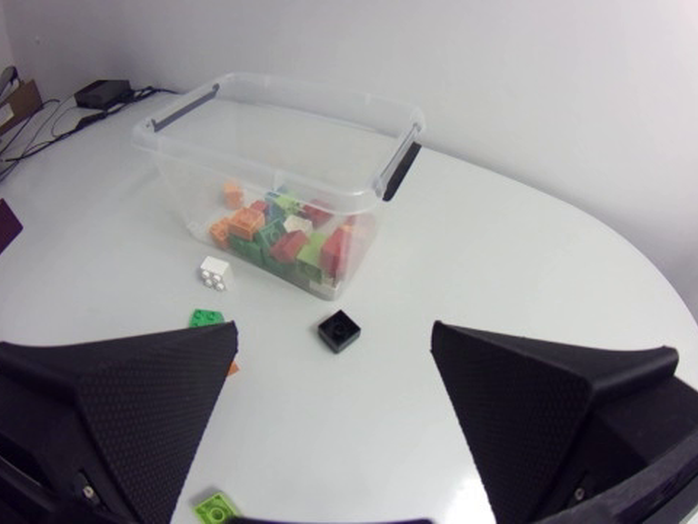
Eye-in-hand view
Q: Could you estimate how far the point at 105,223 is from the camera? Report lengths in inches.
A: approx. 17.0 inches
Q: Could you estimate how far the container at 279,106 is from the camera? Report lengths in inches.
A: approx. 15.3 inches
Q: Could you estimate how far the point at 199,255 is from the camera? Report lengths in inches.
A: approx. 16.0 inches
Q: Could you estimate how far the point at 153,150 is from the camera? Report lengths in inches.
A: approx. 10.7 inches
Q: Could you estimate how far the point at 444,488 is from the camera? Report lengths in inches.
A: approx. 9.8 inches
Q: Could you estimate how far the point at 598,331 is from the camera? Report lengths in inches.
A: approx. 14.2 inches
